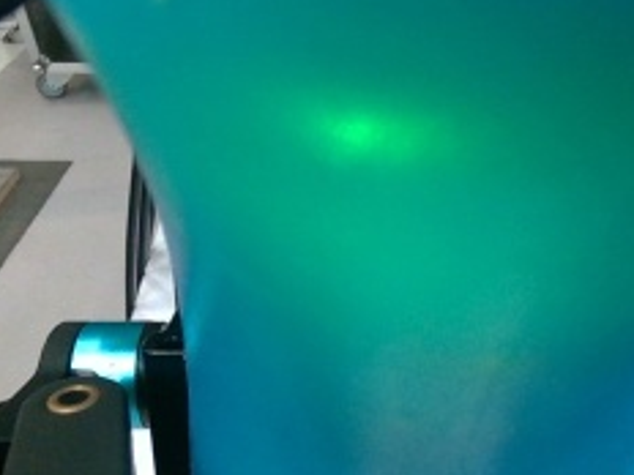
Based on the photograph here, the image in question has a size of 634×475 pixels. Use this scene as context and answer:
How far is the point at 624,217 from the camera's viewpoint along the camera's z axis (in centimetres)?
4.9

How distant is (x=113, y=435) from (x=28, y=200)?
1630mm

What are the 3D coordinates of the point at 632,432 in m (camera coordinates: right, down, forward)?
(0.034, 0.021, 0.064)

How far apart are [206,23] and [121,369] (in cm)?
5.3

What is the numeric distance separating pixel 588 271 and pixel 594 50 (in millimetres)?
18

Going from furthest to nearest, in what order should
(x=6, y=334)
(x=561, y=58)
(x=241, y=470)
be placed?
1. (x=6, y=334)
2. (x=241, y=470)
3. (x=561, y=58)

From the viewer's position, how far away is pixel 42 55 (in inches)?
71.70

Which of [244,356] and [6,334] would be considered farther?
[6,334]

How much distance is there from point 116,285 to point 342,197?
4.265 ft

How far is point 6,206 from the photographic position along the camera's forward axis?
1502mm

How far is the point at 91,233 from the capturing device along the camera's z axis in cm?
140.8

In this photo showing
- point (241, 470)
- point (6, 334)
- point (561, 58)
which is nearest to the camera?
point (561, 58)

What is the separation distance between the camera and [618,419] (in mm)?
62

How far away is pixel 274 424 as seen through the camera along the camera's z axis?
0.06 m

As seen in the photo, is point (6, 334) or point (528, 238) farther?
point (6, 334)

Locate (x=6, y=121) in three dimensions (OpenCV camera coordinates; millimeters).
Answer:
(-981, -367, 1858)

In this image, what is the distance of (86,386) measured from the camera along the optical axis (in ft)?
0.24

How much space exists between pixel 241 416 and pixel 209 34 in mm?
40

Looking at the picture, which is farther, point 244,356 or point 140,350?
point 140,350

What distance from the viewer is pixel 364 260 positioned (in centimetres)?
5.2

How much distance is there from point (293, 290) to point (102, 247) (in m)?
1.41

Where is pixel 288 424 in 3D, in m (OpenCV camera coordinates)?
(-0.003, 0.020, 0.062)

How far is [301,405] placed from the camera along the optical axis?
6.0cm
